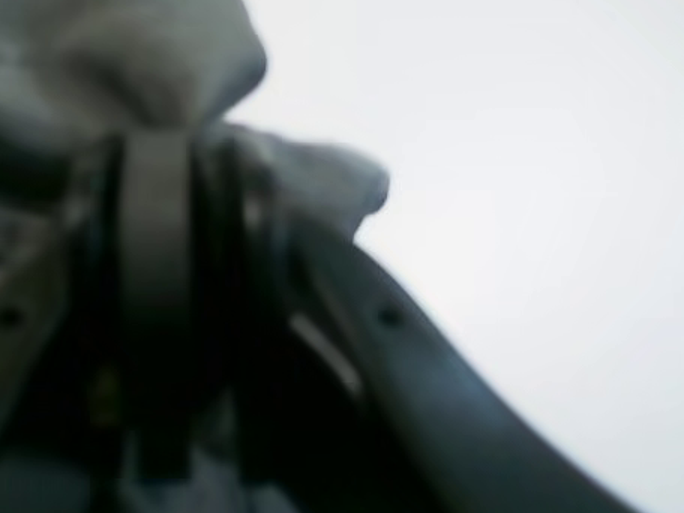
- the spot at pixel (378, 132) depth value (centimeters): 28.8
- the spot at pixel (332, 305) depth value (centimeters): 8.7
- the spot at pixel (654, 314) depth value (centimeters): 32.1
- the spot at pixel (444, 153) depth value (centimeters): 30.2
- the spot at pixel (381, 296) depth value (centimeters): 8.9
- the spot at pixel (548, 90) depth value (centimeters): 36.9
